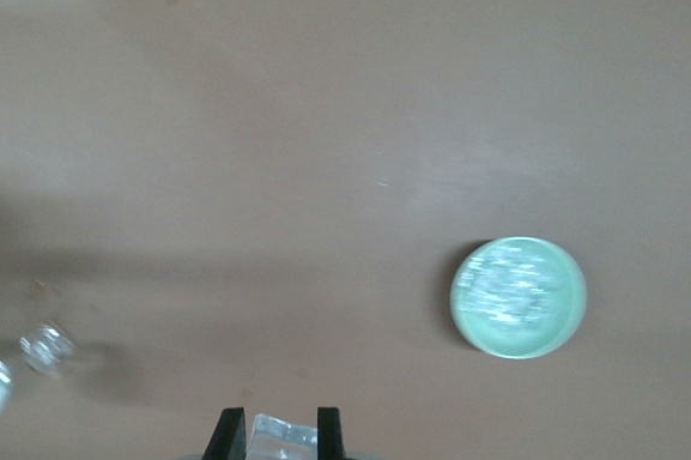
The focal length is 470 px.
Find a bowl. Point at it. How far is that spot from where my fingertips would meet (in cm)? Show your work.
Where the fingertips would meet: pixel (279, 433), depth ≈ 16.4 cm
Bowl: pixel (520, 296), depth ≈ 52.5 cm
Ahead = object depth - fingertip depth = 52.5 - 16.4 = 36.1 cm
Right of the fingertips ≈ 25.0 cm
Down from the fingertips ≈ -2.3 cm
Distance = √(ahead² + right² + down²) = √(36.1² + 25.0² + (-2.3)²) = 44.0 cm
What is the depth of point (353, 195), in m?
0.56
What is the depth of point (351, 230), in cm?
55.9
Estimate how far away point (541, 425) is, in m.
0.57
